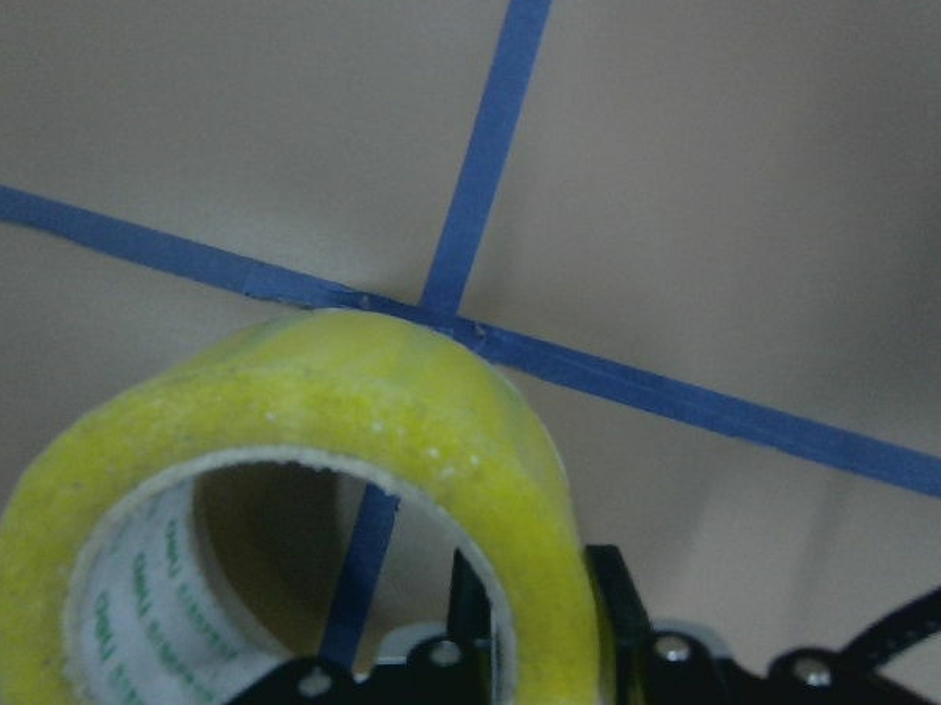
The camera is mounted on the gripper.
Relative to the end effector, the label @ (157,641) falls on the left.
